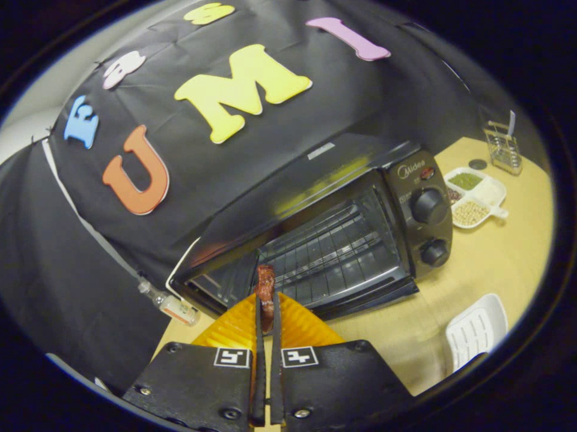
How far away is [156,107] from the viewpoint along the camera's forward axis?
1.361 ft

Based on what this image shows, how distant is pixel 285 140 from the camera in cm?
48.2

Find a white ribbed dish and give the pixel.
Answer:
[476, 336]

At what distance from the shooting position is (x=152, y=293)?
35.3cm

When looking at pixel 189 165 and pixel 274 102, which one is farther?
pixel 189 165

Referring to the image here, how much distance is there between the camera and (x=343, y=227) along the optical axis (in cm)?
34.6

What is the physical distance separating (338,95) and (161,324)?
121.6 centimetres

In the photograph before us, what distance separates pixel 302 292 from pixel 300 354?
0.219 m

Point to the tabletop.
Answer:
(480, 270)

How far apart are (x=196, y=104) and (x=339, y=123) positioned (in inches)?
16.36

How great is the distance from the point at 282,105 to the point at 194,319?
27.41 inches

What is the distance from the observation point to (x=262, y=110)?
44.7 centimetres

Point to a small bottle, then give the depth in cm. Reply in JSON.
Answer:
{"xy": [172, 305], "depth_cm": 36.8}

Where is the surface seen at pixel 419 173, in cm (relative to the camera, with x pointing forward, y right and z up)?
(12.7, 10.8, 4.0)

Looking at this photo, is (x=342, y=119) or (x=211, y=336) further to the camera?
(x=342, y=119)

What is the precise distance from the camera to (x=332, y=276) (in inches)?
10.40

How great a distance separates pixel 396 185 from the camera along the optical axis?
135 mm

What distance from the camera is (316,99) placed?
432mm

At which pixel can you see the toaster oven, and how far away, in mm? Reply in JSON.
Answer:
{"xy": [335, 240], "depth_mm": 329}

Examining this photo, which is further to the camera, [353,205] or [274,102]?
[274,102]

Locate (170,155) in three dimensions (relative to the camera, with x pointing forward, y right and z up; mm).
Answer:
(480, -350, 215)

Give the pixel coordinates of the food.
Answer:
(265, 286)
